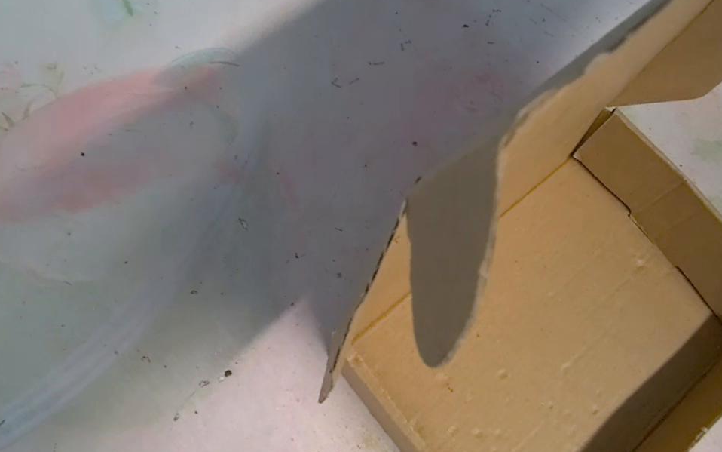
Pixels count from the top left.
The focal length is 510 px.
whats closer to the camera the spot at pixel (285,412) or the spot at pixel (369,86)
The spot at pixel (285,412).

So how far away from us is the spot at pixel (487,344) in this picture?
Approximately 29 centimetres.

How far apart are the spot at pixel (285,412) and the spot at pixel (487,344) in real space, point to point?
Approximately 12 centimetres.

